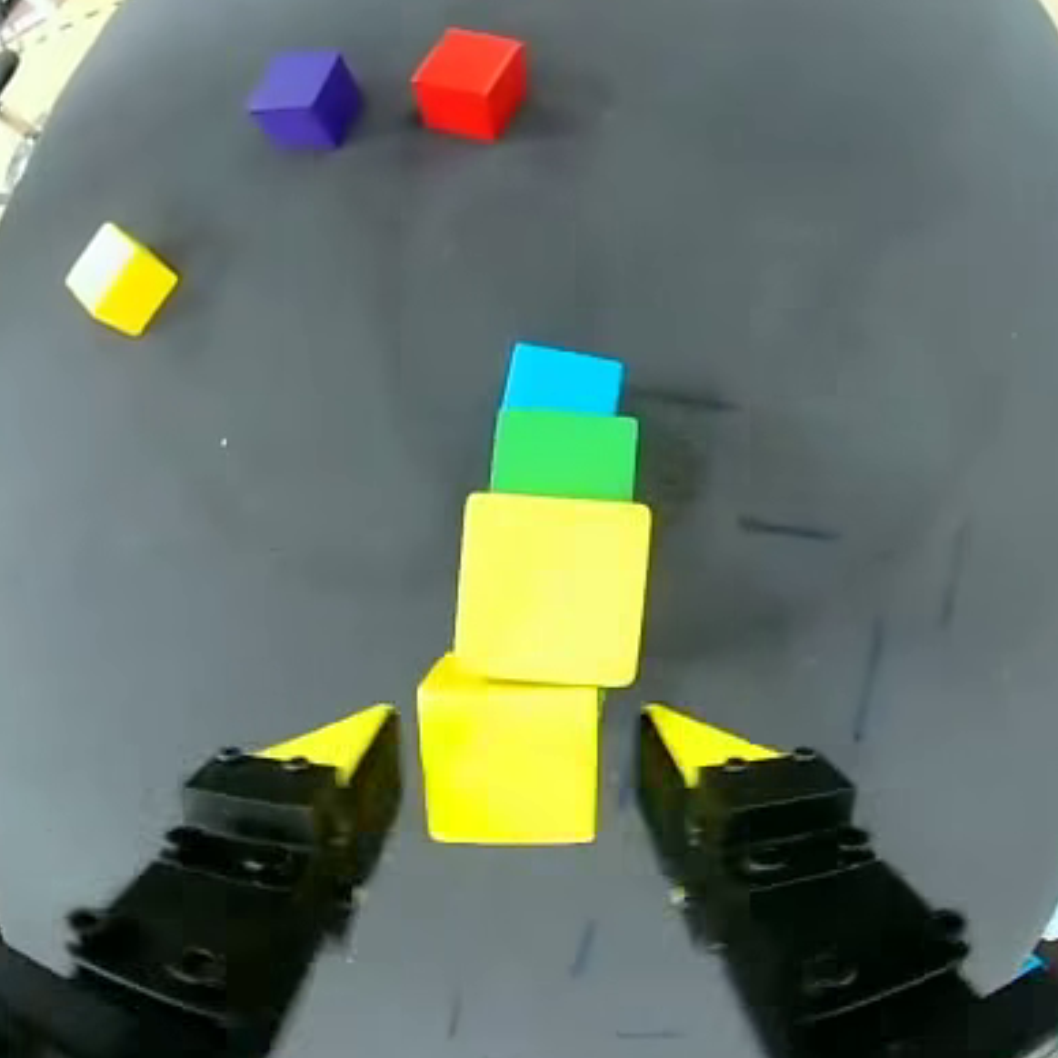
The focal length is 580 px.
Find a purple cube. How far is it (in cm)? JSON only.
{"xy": [306, 102], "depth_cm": 15.5}
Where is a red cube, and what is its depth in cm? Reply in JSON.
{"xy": [470, 83], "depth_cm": 15.3}
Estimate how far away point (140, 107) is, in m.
0.19
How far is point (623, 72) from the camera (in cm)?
17.9
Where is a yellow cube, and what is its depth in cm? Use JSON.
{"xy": [554, 568], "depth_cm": 8.9}
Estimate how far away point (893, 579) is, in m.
0.17
